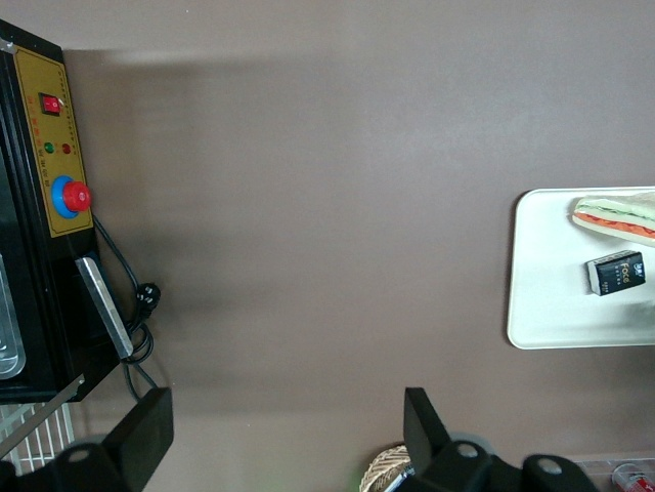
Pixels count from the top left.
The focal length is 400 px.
the point at column 54, row 64 distance to camera (centimeters) = 49.8
distance camera to the point at column 303, row 161 (centimeters) = 56.4
the point at column 303, row 161–the point at column 12, row 205 distance (centimeters) = 34.5
the point at column 331, row 106 distance from lens (centimeters) = 54.8
point-to-point distance the point at column 614, row 342–the point at column 381, row 17 (centimeters) = 60.0
estimated 3D distance, the point at column 506, row 379 to the point at column 331, row 106 (centimeters) = 50.6
the point at column 614, row 342 observed depth (centimeters) = 62.2
the point at column 506, row 379 distance from lens (centimeters) = 64.0
